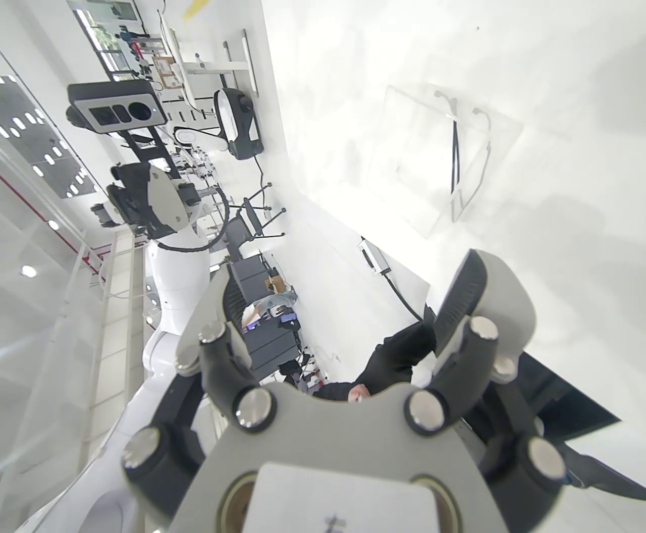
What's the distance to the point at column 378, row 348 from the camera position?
91.5 centimeters from the camera.
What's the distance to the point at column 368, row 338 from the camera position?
217.1 centimeters from the camera.
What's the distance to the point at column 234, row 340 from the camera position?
8.2 centimeters from the camera.
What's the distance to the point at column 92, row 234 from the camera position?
516.1 centimeters from the camera.
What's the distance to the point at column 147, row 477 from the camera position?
5.0 centimeters from the camera.
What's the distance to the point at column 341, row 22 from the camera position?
23.8 centimeters from the camera.
